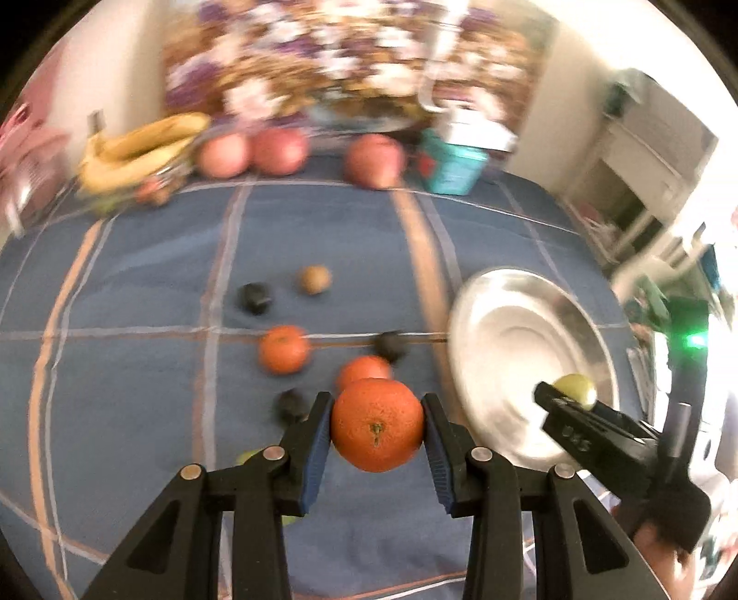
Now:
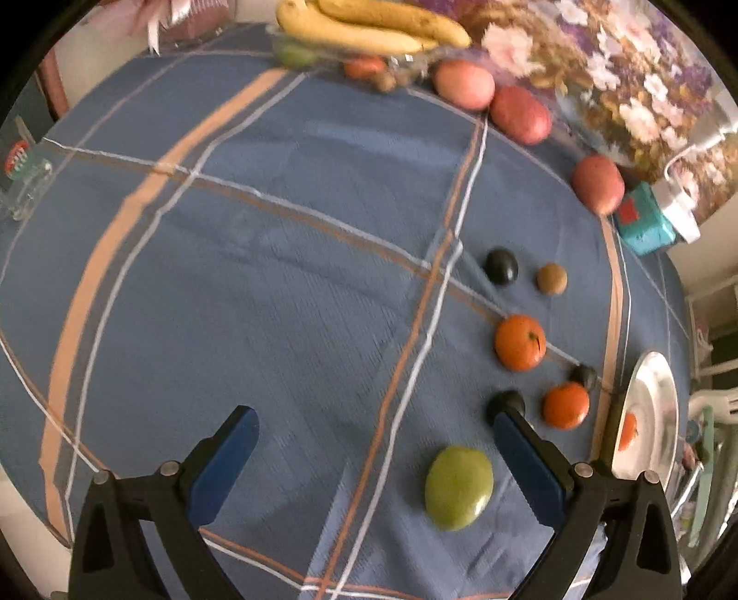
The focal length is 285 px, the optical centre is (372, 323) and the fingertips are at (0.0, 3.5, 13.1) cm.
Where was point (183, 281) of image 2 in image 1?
[78, 405]
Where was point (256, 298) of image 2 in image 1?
[114, 400]
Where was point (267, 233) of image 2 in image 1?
[109, 355]
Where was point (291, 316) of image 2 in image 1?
[132, 403]
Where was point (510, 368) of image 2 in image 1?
[282, 375]
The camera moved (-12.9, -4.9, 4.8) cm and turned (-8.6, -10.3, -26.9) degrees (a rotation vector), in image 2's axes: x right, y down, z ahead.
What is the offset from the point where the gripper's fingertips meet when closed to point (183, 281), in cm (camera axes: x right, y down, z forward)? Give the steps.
Match in image 1: (78, 405)
Lens distortion: too large to triangulate
Depth ≈ 14.8 cm
Right of the camera ≈ -11.8 cm
Down from the camera ≈ -2.7 cm
Offset = (right, down, depth) − fingertips = (-11.8, -2.7, 14.8) − (0.0, 3.5, 13.1) = (-11.8, -6.2, 1.7) cm
Between the fingers? no
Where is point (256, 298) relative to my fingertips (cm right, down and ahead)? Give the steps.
Match in image 1: (114, 400)
Lens distortion: too large to triangulate
Depth ≈ 15.7 cm
Right of the camera ≈ -6.8 cm
Down from the camera ≈ -1.5 cm
Offset = (right, down, depth) − fingertips = (-6.8, -1.5, 15.7) − (0.0, 3.5, 13.1) = (-6.8, -5.0, 2.6) cm
Between the fingers? no
